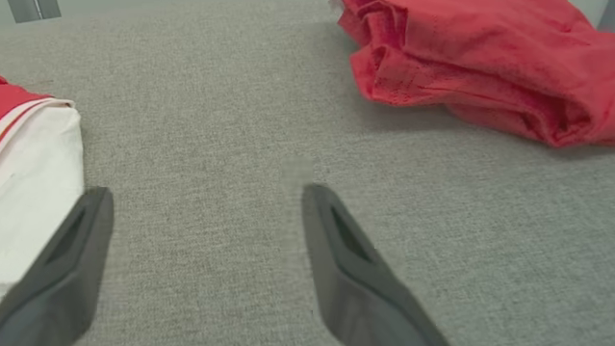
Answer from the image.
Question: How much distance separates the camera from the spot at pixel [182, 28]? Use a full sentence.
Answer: The depth of the spot at pixel [182, 28] is 354 mm.

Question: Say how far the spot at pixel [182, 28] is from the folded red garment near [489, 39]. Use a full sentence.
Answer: The direct distance between the spot at pixel [182, 28] and the folded red garment near [489, 39] works out to 215 mm.

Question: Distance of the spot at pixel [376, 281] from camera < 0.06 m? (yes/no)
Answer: No

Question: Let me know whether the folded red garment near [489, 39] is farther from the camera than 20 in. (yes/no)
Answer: No

